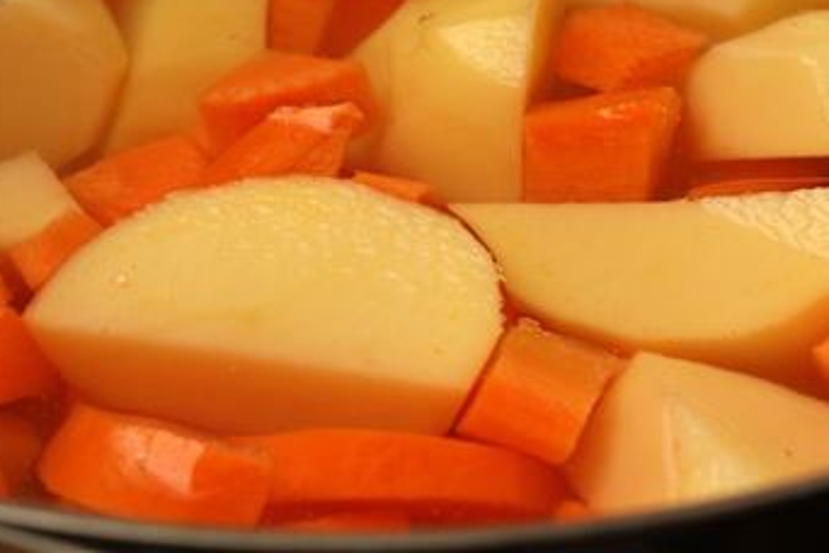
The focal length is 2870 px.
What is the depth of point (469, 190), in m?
0.373
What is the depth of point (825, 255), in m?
0.348
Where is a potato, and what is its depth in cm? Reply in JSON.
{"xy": [706, 268], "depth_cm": 34.9}
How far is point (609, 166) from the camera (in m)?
0.368
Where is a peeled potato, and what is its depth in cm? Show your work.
Pixel: (275, 309)
Edges: (27, 314), (498, 309)
Span in pixels = √((498 - 27)² + (314 - 309)²) = 471 px
Real span ≈ 5.6 cm
Distance = focal length × real span / span in pixels = 2870 × 5.6 / 471 = 34.1 cm
